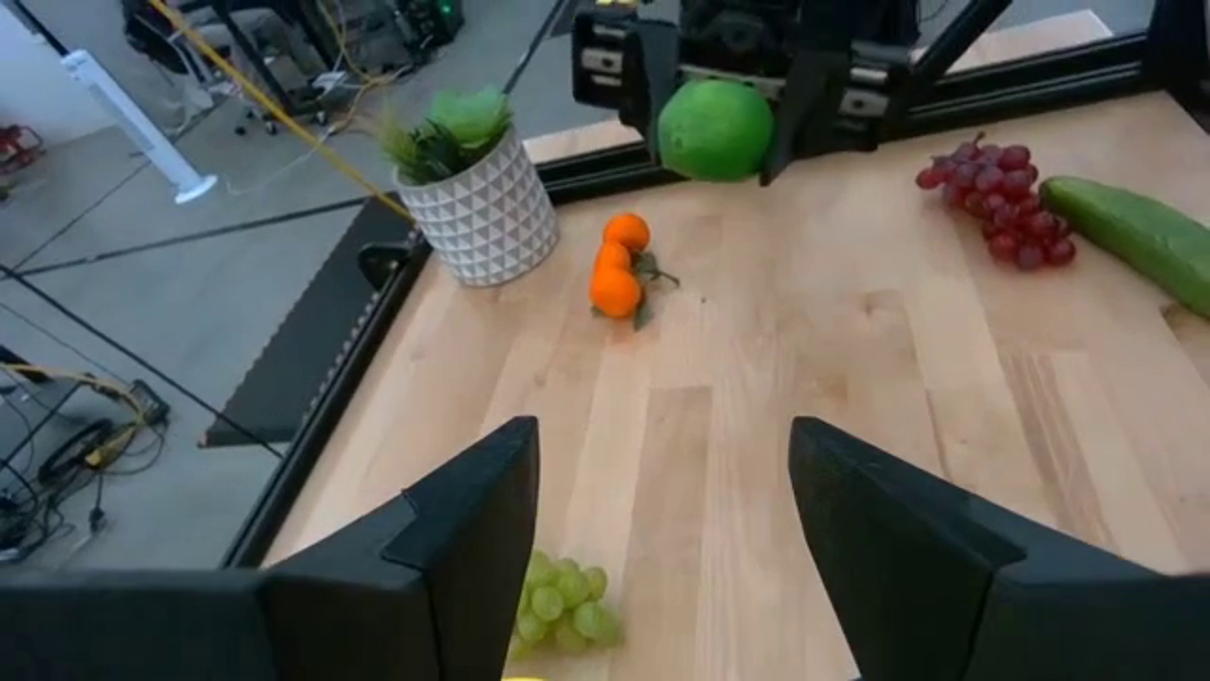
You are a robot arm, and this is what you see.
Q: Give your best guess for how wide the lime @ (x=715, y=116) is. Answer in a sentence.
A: The estimated width of the lime @ (x=715, y=116) is 5 cm.
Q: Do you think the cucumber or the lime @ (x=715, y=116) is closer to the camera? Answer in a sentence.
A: Between the cucumber and the lime @ (x=715, y=116), the one closer to the camera is the lime.
